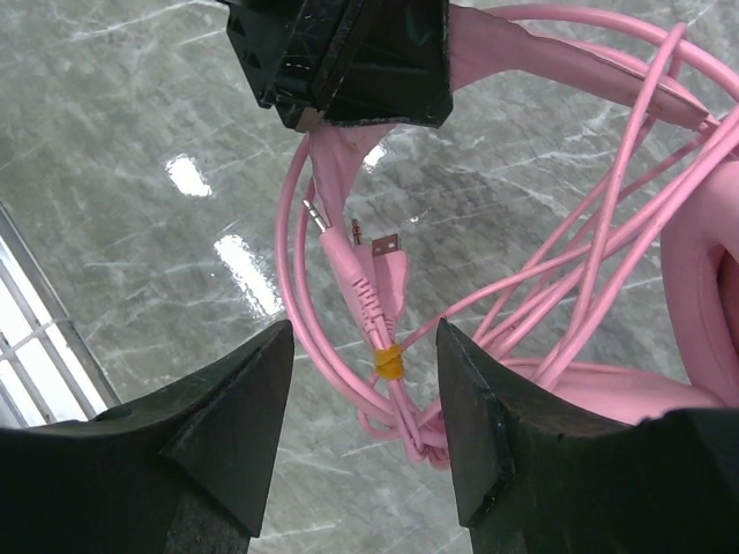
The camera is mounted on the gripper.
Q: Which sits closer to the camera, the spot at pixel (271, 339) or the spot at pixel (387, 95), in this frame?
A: The spot at pixel (271, 339).
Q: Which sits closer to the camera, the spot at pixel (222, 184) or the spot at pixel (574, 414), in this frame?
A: The spot at pixel (574, 414).
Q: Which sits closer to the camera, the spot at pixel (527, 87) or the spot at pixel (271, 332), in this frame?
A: The spot at pixel (271, 332).
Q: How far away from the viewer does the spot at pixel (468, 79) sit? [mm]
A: Around 188 millimeters.
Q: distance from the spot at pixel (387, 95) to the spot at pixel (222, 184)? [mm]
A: Around 208 millimeters.
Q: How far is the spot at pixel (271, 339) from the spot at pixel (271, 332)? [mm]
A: Around 7 millimeters.
